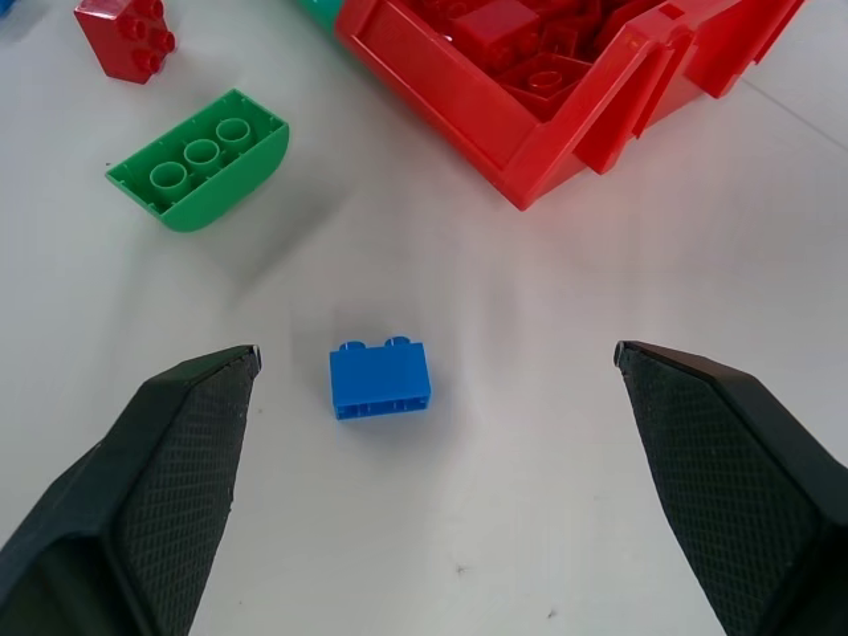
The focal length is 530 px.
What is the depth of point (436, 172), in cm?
23.2
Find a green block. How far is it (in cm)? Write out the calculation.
Location: (216, 158)
Opposite edges: (144, 206), (278, 118)
Span in the image = √((278 - 144)² + (206 - 118)²) = 160 px
Physical span ≈ 6.0 cm
Depth = focal length × physical span / span in the image = 530 × 6.0 / 160 = 19.9 cm
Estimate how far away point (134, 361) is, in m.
0.179
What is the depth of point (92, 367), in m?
0.177
